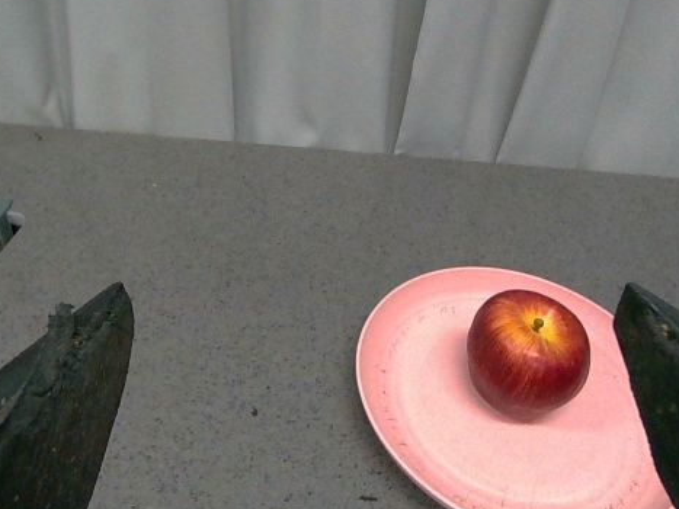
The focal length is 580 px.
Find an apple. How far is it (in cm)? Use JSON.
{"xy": [527, 341], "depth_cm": 37.6}
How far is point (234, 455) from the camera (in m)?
0.378
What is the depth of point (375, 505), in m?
0.353
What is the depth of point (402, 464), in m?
0.349
